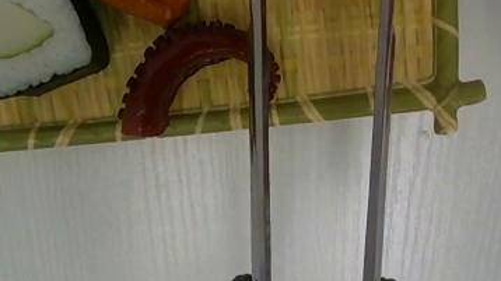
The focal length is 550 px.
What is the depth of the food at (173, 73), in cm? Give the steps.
Real size ≈ 5.2 cm
Edges: (121, 119), (230, 25)
Apparent size = √((230 − 121)² + (119 − 25)²) = 144 px
Distance = focal length × real size ÷ apparent size = 550 × 5.2 ÷ 144 = 19.9 cm
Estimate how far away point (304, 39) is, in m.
0.204
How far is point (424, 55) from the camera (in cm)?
19.7
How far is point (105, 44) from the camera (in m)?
0.200
